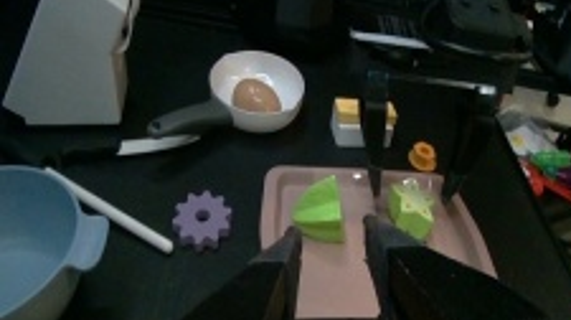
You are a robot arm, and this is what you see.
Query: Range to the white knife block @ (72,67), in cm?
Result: 39.3 cm
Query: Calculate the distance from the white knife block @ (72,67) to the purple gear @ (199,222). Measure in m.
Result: 0.180 m
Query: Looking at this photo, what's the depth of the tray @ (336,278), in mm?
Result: 358 mm
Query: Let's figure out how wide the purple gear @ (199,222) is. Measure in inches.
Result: 2.0 in
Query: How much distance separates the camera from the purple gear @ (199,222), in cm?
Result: 36.2 cm
